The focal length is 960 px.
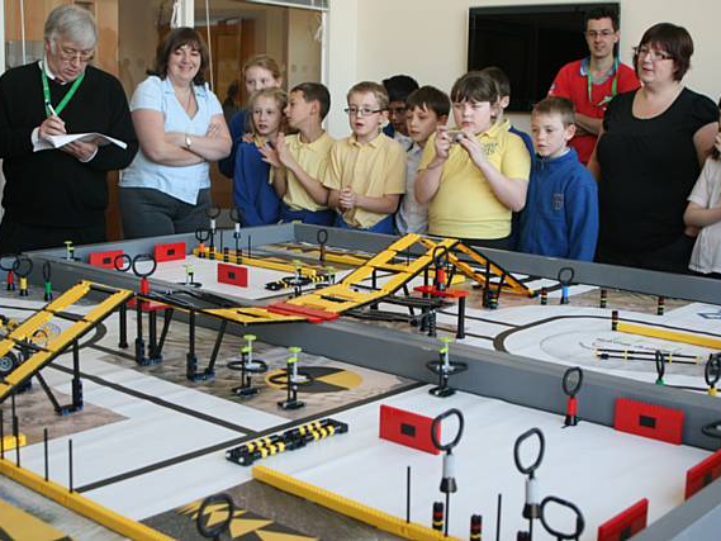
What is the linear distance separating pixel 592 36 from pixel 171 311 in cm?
366

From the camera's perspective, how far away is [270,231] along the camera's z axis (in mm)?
4257

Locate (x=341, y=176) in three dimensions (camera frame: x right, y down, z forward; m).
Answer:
(-0.09, -0.46, 4.75)

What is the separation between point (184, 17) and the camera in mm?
6927

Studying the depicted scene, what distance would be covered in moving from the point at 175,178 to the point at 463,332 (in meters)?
2.25

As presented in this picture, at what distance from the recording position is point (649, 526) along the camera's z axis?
1357 millimetres

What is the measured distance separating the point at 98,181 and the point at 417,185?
139cm

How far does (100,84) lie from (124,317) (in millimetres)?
1855

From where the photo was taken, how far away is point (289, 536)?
1.45 metres

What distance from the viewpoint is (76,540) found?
1443 mm

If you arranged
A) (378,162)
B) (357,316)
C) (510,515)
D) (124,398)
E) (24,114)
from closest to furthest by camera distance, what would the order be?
(510,515)
(124,398)
(357,316)
(24,114)
(378,162)

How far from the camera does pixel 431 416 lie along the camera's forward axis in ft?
6.62

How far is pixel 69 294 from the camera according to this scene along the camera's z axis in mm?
2259

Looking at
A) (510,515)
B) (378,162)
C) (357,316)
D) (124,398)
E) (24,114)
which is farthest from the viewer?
(378,162)

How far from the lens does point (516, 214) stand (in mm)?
4339

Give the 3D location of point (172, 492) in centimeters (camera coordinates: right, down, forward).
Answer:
(-31, 37, 162)

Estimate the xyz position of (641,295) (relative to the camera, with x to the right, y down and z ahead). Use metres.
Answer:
(0.96, 0.09, 3.26)

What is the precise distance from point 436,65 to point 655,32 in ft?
11.1

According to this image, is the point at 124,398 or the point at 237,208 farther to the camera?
the point at 237,208

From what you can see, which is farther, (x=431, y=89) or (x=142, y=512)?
(x=431, y=89)

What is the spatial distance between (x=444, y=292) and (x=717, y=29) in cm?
397

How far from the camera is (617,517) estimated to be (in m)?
1.39

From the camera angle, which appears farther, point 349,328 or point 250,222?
point 250,222
